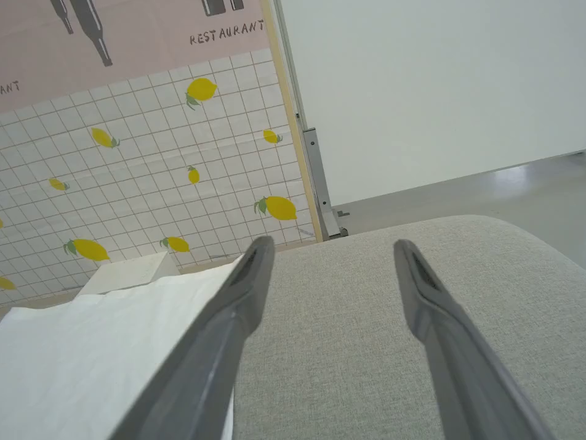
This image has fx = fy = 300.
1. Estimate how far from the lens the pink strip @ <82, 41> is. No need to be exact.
Approximately 0.71 m.
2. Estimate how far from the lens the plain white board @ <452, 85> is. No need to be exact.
Approximately 0.91 m.
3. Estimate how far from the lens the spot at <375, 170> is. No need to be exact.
Approximately 1.05 m.
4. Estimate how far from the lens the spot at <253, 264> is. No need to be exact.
Approximately 0.10 m.
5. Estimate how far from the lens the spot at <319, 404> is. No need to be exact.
Approximately 0.22 m.
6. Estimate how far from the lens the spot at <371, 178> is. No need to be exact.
Approximately 1.07 m.
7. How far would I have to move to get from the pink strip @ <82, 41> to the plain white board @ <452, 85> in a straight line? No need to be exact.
Approximately 1.01 m.
